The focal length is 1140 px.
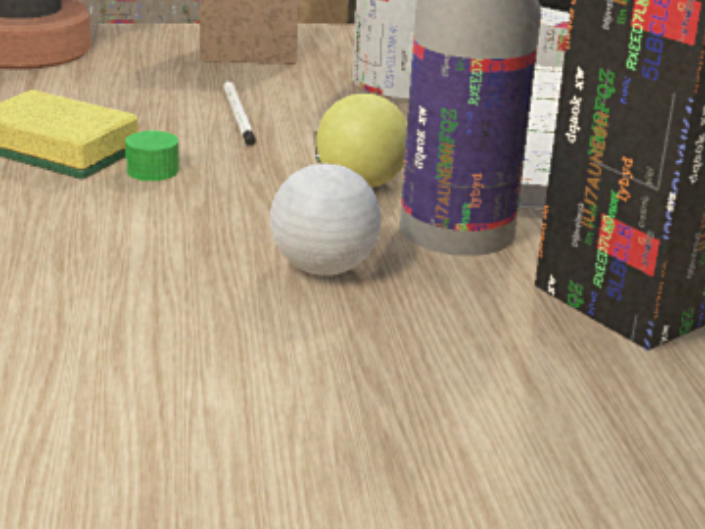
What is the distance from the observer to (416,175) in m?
0.612

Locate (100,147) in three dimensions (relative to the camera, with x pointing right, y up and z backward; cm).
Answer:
(-15.3, 7.1, -68.6)

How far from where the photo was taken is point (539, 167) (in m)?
0.693

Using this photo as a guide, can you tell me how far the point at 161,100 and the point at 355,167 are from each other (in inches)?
8.34

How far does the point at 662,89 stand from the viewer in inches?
19.47

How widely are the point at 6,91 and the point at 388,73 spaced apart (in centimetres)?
27.7

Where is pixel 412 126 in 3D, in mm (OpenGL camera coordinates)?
(32, 74, -606)

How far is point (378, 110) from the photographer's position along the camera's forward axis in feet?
2.164

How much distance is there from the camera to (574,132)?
1.776 ft

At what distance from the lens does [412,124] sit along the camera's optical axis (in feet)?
1.986

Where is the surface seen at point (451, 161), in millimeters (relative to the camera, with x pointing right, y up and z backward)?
(51, 54, -594)

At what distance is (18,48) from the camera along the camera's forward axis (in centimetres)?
84.3

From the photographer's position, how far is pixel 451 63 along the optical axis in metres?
0.571

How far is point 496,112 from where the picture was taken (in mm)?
582

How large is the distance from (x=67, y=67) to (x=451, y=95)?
1.308ft
